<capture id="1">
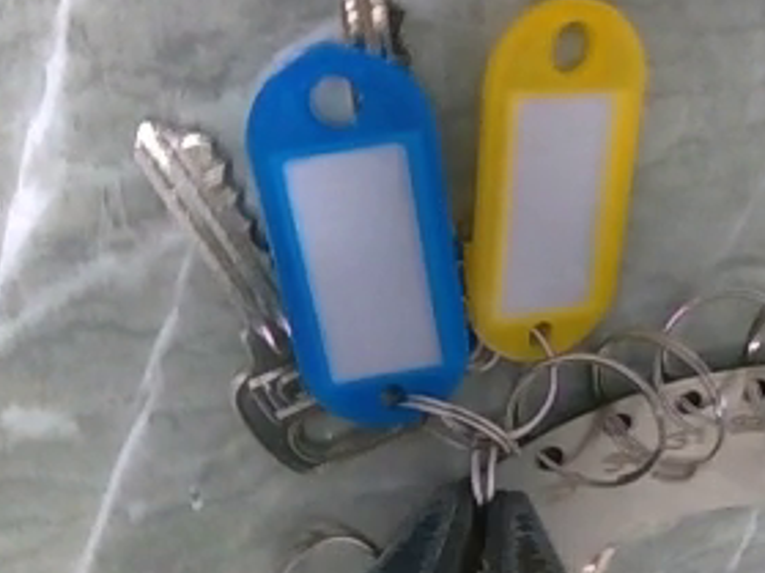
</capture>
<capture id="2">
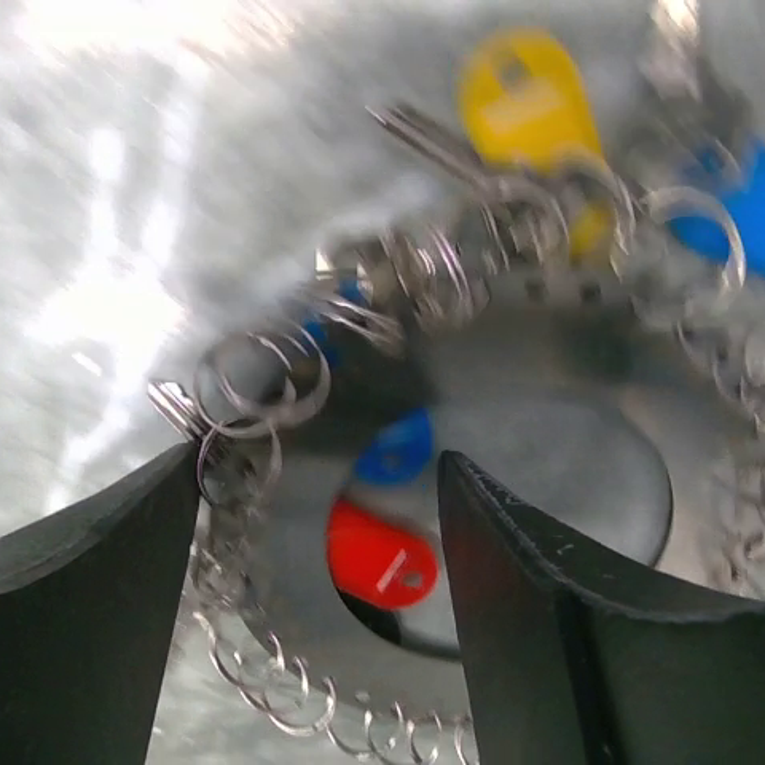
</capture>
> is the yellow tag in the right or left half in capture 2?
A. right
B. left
A
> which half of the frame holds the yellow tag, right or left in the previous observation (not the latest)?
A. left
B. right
B
